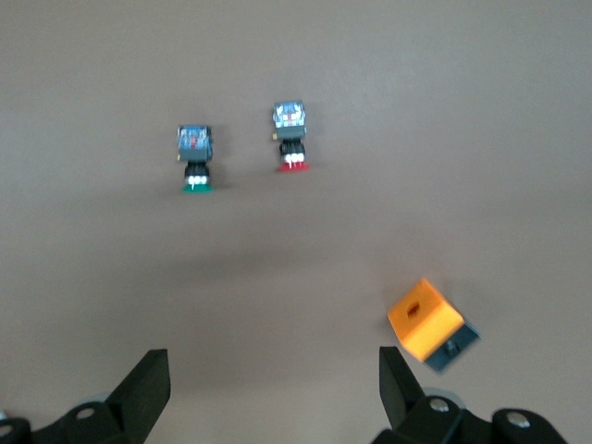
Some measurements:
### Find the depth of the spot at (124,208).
46.1 centimeters.

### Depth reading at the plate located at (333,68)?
Not in frame.

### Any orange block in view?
Yep.

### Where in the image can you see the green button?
(196,157)

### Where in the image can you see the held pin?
Not in this picture.

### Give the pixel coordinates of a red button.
(293,140)

